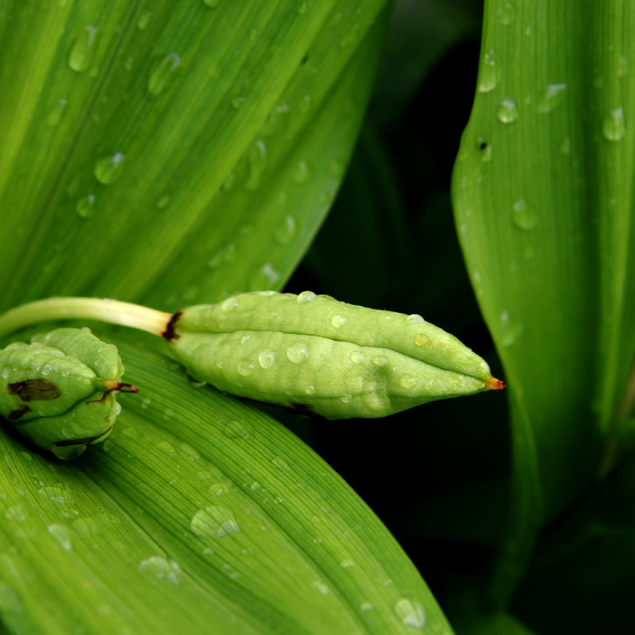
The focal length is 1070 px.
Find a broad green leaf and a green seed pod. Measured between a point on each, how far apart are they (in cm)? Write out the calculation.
Broad green leaf: at (178, 547), depth: about 9.5 cm
Green seed pod: at (322, 355), depth: about 9.8 cm
Difference in the image plane: about 2.1 cm
Depth difference = 9.8 - 9.5 = 0.3 cm
Total distance = sqrt(difference in the image plane^2 + depth difference^2) = sqrt(2.1^2 + 0.3^2) = 2.1 cm
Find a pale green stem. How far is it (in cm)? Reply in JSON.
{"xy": [64, 313], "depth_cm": 11.0}
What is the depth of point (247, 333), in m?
0.103
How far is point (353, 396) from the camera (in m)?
0.098
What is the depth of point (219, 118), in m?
0.119
